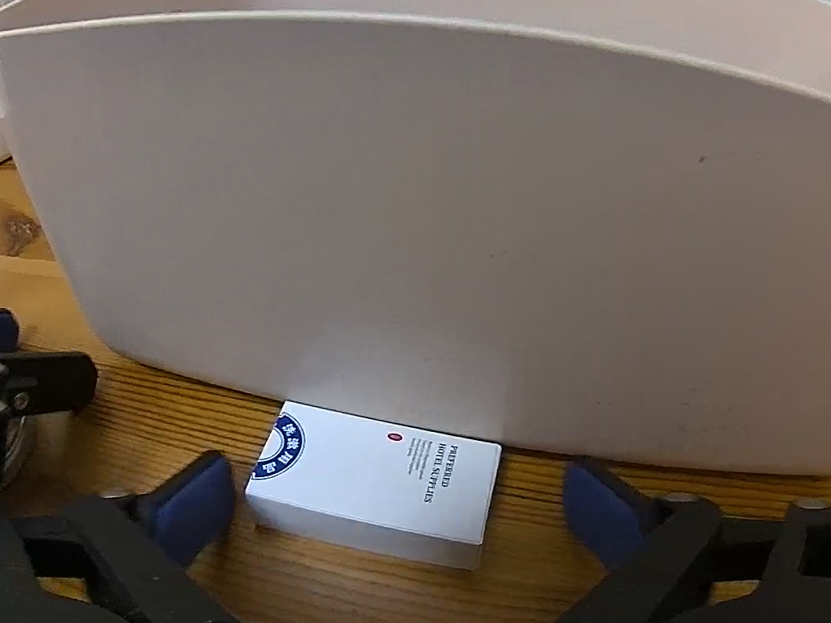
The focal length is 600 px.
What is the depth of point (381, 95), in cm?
8.9
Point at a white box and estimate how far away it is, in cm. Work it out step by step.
Position in the image: (332, 477)
Edge pixels: (257, 461), (487, 508)
Span in the image = √((487 - 257)² + (508 - 461)²) = 235 px
Physical span ≈ 5.9 cm
Distance from the camera = focal length × physical span / span in the image = 600 × 5.9 / 235 = 15.1 cm
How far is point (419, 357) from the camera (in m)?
0.136
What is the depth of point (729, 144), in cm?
8.0
